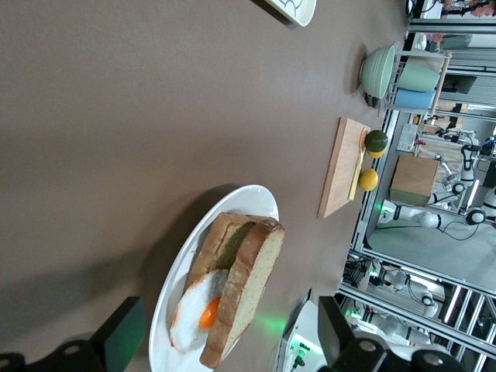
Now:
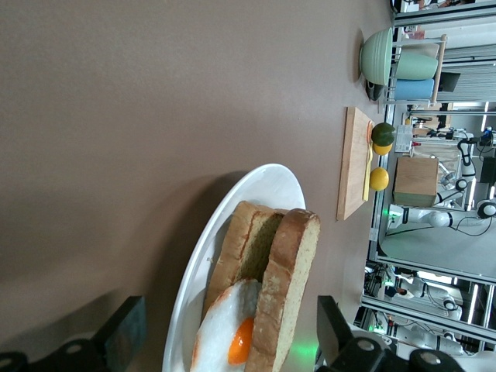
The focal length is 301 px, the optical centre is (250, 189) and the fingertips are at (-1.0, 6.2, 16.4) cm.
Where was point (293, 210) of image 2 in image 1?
[262, 221]
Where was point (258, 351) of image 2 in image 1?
[220, 321]
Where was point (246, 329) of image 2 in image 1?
[214, 305]
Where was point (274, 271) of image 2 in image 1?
[238, 268]
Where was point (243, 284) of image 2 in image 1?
[216, 273]
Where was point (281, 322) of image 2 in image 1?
[239, 303]
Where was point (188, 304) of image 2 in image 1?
[174, 283]
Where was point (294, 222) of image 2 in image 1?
[258, 233]
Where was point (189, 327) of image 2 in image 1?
[173, 298]
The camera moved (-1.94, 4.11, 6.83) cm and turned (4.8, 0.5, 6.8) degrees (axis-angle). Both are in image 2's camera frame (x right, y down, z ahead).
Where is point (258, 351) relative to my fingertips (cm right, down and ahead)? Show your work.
Same point in image 1: (220, 321)
Lens distortion: small
Without the rotation = (220, 321) rotated by (-4.8, -0.5, -6.8) degrees = (234, 355)
Disparity in x = 234 - 258 = -24 px
Pixels from centre = 234 - 250 = -16 px
Depth = (focal length · move right - pixels from centre · move ahead) / disparity = (301 · (-1.94) - (-16) · 6.83) / (-24) = (-583.94 - (-109.28)) / (-24) = -474.66 / (-24) = 19.8 cm
Right of the camera = (x - centre x) · depth / focal length = (258 - 250) · 19.8 / 301 = 0.5 cm
Down from the camera = (y - centre y) · depth / focal length = (351 - 189) · 19.8 / 301 = 10.7 cm
From the fingertips = (right, down, depth) - fingertips = (0.5, 10.7, 19.8) - (-1.0, 6.2, 16.4) = (1.5, 4.5, 3.4) cm
Is that point where the fingertips would close? no
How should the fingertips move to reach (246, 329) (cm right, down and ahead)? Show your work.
Same point in image 1: (214, 305)
Lens distortion: small
Without the rotation = (214, 305) rotated by (-4.8, -0.5, -6.8) degrees = (226, 339)
Disparity in x = 226 - 246 = -20 px
Pixels from centre = 226 - 250 = -24 px
Depth = (focal length · move right - pixels from centre · move ahead) / disparity = (301 · (-1.94) - (-24) · 6.83) / (-20) = (-583.94 - (-163.92)) / (-20) = -420.02 / (-20) = 21.0 cm
Right of the camera = (x - centre x) · depth / focal length = (246 - 250) · 21.0 / 301 = -0.3 cm
Down from the camera = (y - centre y) · depth / focal length = (329 - 189) · 21.0 / 301 = 9.8 cm
From the fingertips = (right, down, depth) - fingertips = (-0.3, 9.8, 21.0) - (-1.0, 6.2, 16.4) = (0.7, 3.6, 4.6) cm
Is that point where the fingertips would close? no
